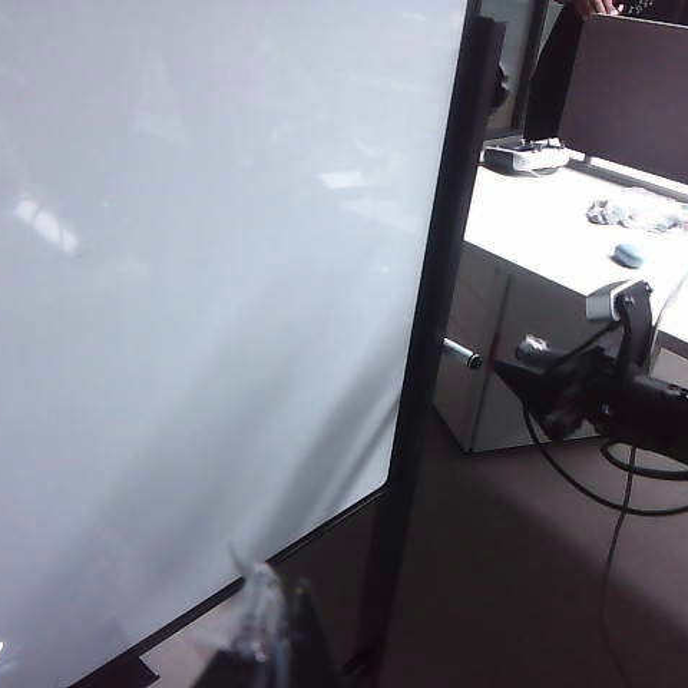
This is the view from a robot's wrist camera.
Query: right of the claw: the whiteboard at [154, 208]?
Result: No
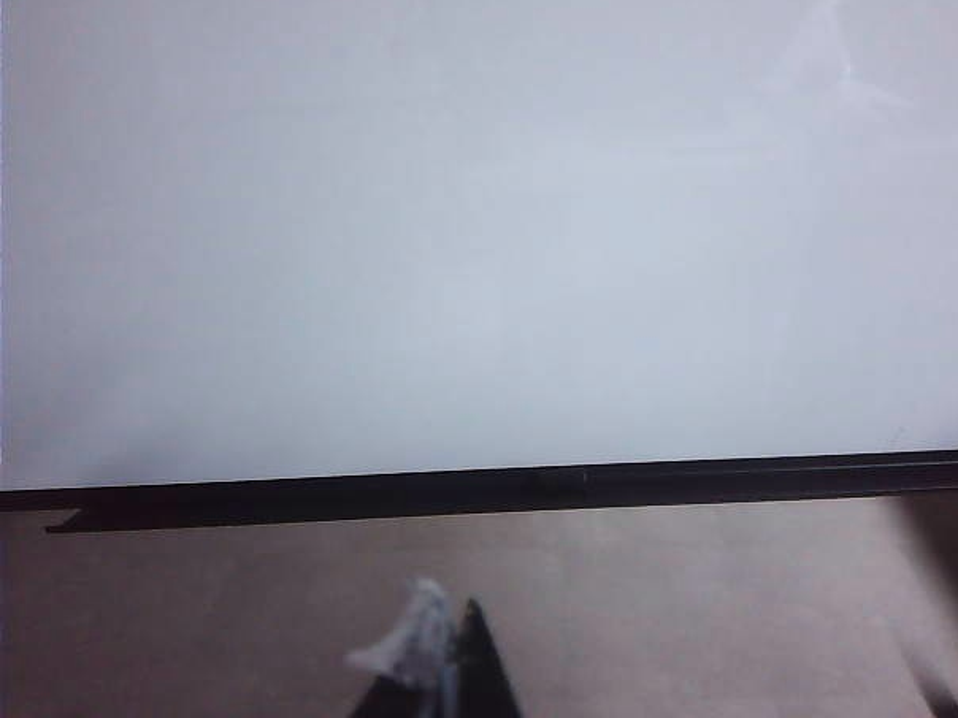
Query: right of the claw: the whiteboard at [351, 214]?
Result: No
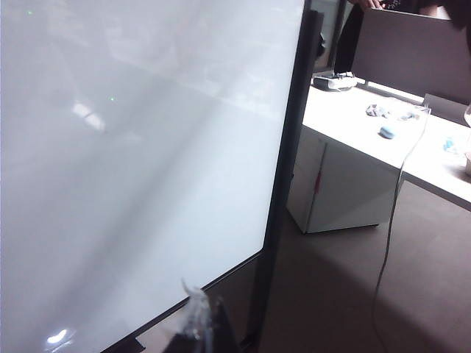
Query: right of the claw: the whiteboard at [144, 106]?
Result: No
